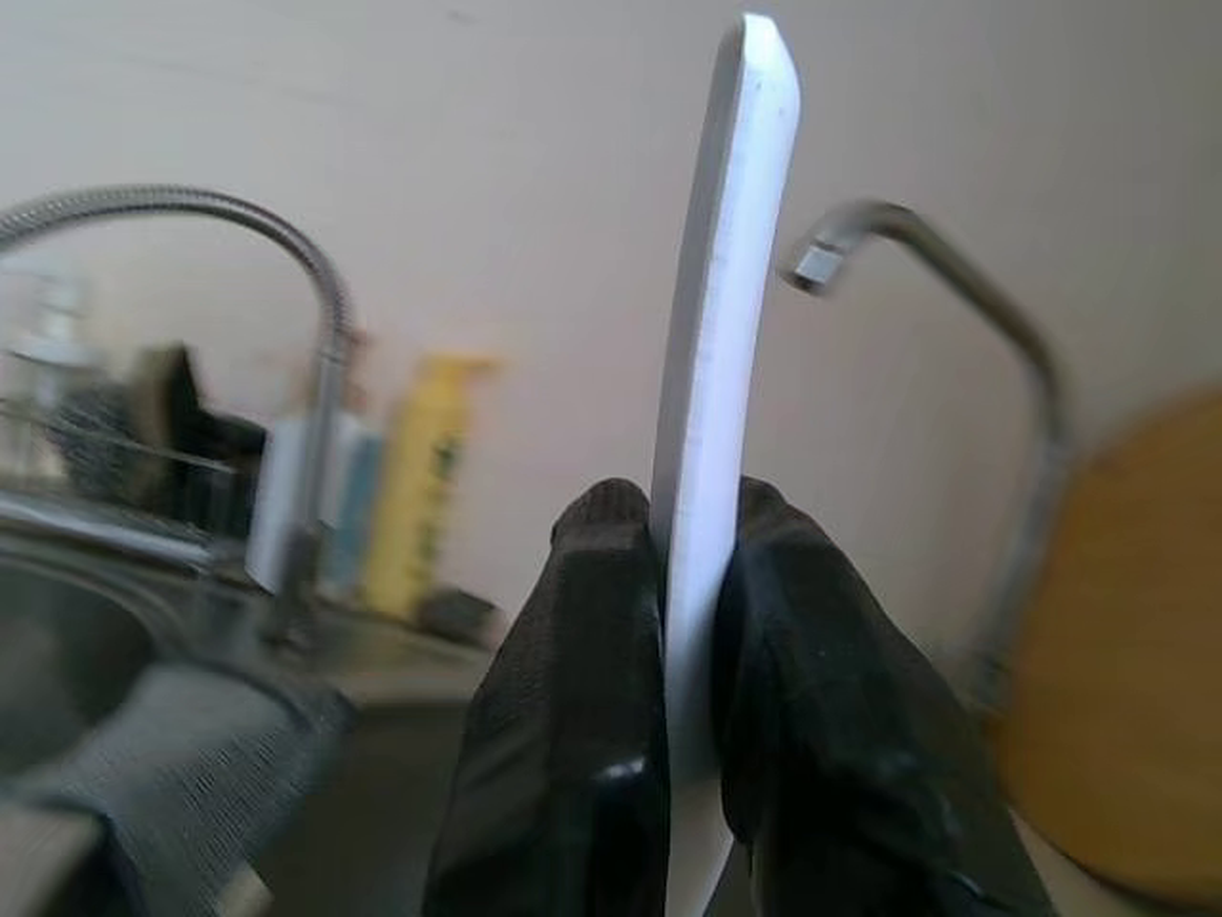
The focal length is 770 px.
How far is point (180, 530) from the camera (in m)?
0.519
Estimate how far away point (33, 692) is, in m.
0.471
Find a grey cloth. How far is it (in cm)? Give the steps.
Location: (210, 755)
Endpoints: (130, 696), (271, 838)
Span in pixels = √((271 − 130)² + (838 − 696)²) = 200 px
Physical span ≈ 9.6 cm
Distance from the camera = focal length × physical span ÷ span in pixels = 770 × 9.6 ÷ 200 = 37.0 cm
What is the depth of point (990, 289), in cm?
44.4
